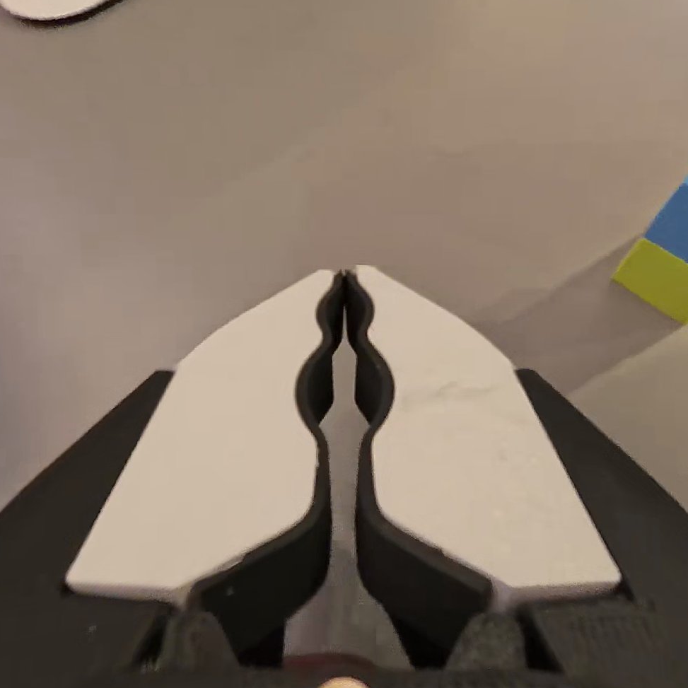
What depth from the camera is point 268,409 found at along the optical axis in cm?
8.7

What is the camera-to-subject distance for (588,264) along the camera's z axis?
0.182 meters

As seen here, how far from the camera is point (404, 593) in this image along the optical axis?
0.072 metres

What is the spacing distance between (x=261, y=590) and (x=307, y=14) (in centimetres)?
23.6

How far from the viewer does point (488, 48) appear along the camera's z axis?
0.721 feet

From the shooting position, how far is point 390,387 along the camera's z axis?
0.091 metres

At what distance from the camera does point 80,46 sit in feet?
0.780

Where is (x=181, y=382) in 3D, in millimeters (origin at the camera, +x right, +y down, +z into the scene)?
(-26, 6, 92)

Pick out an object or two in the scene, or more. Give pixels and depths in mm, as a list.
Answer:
- table [257,156]: 208 mm

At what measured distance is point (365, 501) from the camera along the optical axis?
0.074 m

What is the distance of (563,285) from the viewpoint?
18.0 cm

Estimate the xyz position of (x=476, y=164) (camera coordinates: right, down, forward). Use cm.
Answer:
(4.8, -6.4, 20.0)

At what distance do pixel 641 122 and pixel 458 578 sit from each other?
0.645 ft
